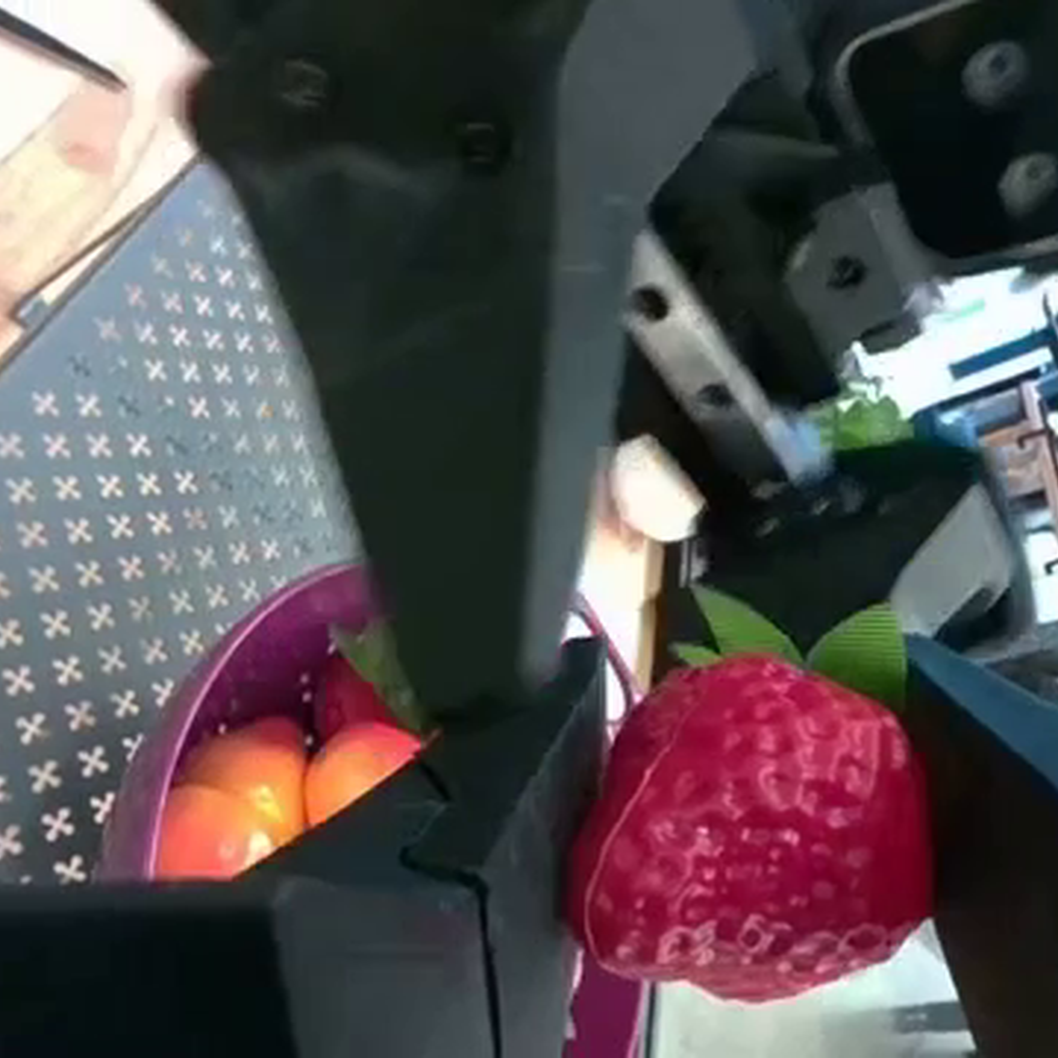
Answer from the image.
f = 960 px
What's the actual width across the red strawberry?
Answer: 3.2 centimeters
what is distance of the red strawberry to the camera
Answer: 8.5 centimeters
